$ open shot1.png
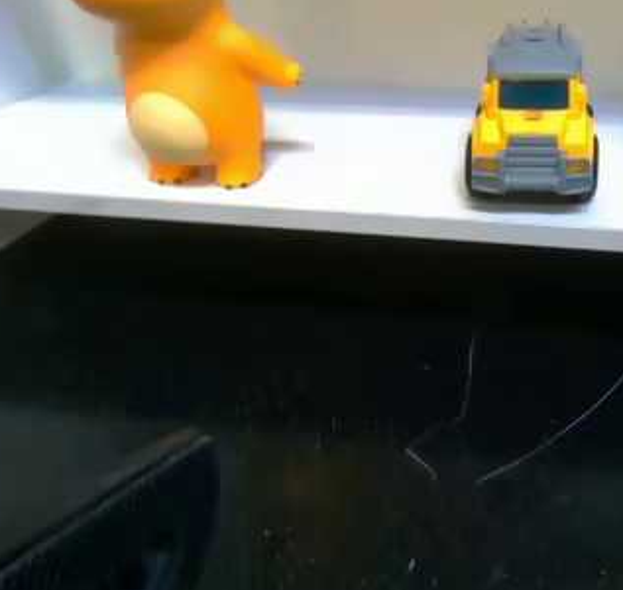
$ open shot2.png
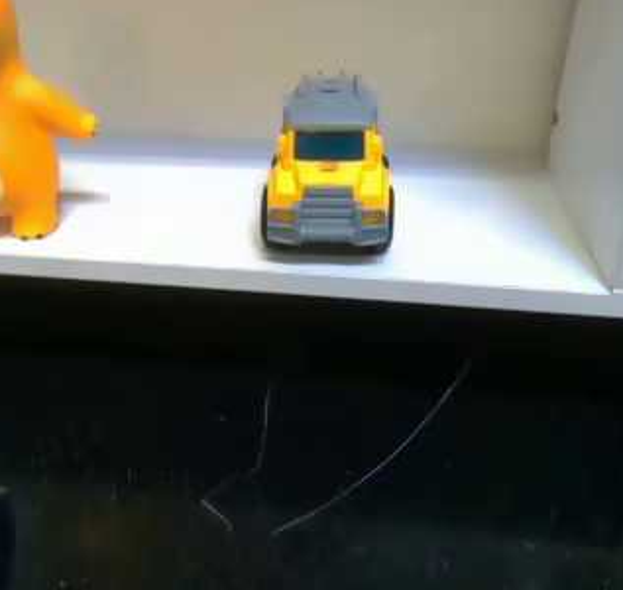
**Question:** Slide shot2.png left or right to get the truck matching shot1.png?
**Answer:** right

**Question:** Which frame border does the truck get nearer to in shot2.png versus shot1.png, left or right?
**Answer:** left

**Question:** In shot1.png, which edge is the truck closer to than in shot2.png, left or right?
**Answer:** right

